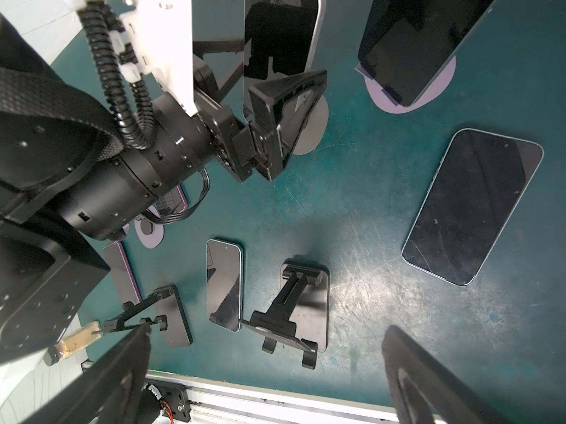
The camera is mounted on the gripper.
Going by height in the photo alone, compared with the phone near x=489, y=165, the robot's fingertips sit lower.
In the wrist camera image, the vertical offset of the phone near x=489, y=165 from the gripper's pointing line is 1.5 cm up.
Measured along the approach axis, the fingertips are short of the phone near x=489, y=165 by 17.0 cm.
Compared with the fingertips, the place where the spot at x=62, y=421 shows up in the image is lower.
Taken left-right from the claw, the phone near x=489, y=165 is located 22.5 cm to the right.
